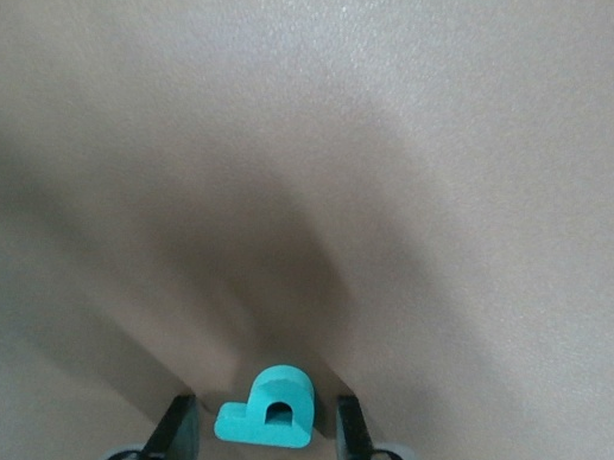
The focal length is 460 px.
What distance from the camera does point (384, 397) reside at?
0.15 m

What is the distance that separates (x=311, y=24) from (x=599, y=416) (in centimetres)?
15.4

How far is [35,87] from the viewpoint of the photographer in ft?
0.40

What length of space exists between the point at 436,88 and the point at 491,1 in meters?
0.02

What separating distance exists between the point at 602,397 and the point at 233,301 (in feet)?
0.41

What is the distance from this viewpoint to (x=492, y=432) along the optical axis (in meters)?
0.15

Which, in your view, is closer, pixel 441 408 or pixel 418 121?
pixel 418 121

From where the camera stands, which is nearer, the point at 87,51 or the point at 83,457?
the point at 87,51

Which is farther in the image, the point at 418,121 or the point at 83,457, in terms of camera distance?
the point at 83,457

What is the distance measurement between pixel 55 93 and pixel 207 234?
2.20 inches

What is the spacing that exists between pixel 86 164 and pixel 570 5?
135mm

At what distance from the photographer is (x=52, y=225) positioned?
13.3 cm

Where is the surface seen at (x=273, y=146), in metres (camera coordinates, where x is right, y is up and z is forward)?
(-0.009, 0.023, 0.128)

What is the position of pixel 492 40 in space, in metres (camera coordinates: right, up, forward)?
(0.048, 0.049, 0.122)

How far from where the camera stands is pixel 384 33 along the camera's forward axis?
12.1 centimetres

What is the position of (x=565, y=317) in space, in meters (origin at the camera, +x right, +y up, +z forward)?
(0.080, -0.027, 0.143)

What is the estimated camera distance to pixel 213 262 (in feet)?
0.45

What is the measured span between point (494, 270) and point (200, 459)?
0.381 feet

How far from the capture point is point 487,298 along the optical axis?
141 millimetres

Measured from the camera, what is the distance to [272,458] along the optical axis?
0.510 feet

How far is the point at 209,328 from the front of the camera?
14.2 centimetres
